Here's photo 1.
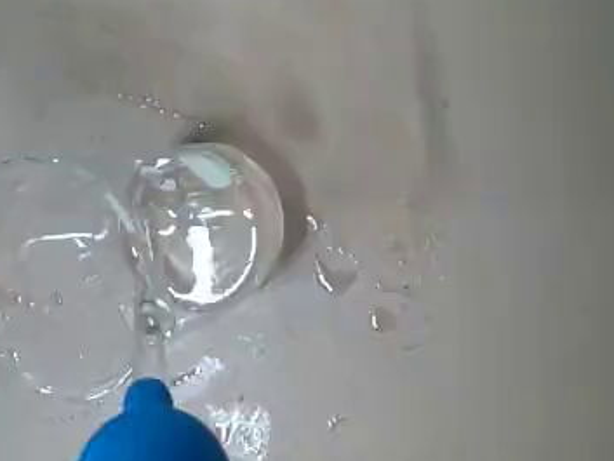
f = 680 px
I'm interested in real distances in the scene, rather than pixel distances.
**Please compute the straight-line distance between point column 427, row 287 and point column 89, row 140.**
19.5 centimetres

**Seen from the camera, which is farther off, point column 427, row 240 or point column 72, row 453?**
point column 72, row 453

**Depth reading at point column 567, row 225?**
28.5 centimetres

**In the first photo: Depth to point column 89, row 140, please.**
36.2 centimetres

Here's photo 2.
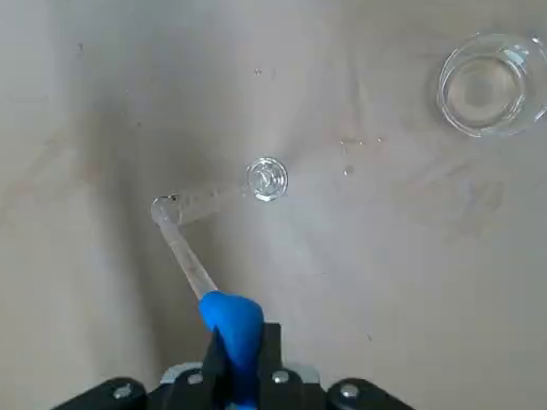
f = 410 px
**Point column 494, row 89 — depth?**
45.4 centimetres

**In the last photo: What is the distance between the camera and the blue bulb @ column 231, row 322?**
13.7 centimetres

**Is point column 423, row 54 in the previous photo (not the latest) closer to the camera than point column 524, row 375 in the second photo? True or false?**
true

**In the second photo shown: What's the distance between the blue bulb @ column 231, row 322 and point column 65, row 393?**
83.2 centimetres

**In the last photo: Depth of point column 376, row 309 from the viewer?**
55.0 centimetres

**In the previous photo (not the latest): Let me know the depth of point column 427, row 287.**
31.0 centimetres

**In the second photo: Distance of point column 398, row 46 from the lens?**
48.2 centimetres

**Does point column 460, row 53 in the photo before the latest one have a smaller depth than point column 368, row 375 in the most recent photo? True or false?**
true

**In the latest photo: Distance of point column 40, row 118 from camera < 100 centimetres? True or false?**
true

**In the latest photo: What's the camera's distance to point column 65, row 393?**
79.5 centimetres

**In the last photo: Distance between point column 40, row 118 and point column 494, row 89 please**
68.6 centimetres

